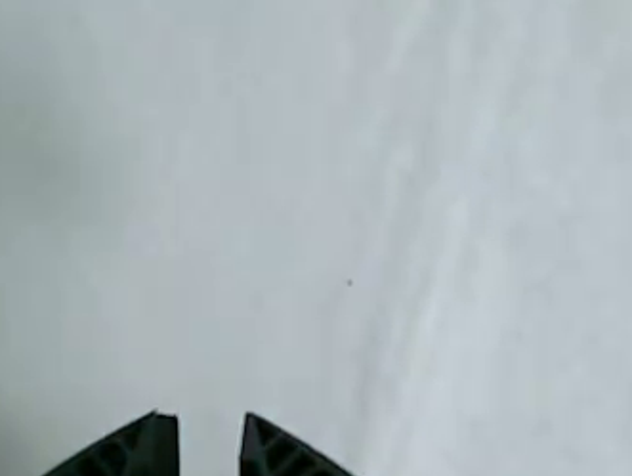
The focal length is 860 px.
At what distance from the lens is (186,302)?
17.7cm

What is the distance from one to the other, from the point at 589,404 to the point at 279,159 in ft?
0.26

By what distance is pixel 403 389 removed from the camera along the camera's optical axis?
0.18 m

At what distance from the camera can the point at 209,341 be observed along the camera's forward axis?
178 mm

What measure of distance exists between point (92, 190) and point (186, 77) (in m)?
0.03

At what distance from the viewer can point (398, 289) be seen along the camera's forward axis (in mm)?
176

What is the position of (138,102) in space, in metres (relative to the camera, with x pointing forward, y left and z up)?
(0.172, 0.035, 0.027)

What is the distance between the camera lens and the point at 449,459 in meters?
0.18

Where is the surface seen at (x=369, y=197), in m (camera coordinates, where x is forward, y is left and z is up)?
(0.174, -0.010, 0.008)

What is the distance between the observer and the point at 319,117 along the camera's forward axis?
17.2 cm

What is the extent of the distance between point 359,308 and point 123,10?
0.07 metres

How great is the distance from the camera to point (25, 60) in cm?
17.1

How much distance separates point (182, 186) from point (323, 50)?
0.04 metres

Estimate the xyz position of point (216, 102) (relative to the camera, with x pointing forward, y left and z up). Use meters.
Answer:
(0.172, 0.020, 0.027)

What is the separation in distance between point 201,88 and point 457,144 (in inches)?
2.00

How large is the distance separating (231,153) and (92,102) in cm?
3.0

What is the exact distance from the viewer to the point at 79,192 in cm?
17.4

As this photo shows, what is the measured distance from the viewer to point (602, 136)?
17.3cm
